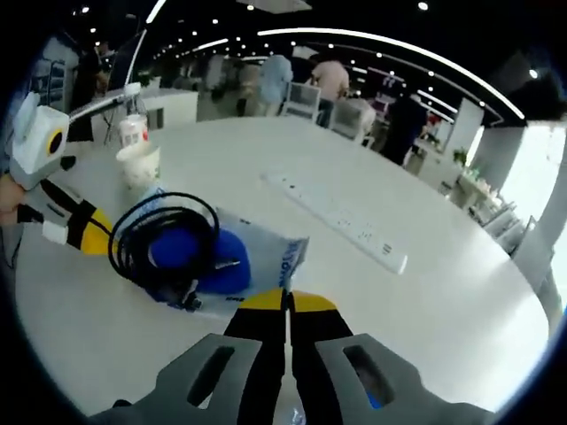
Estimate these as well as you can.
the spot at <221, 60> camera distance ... 3.67 metres
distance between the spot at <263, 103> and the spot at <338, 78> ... 1.16 metres
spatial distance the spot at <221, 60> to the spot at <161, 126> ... 3.94 metres
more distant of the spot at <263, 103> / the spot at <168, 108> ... the spot at <263, 103>
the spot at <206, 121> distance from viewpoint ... 0.61 metres
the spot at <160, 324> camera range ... 0.12 metres
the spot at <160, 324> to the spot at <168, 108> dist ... 1.95 metres
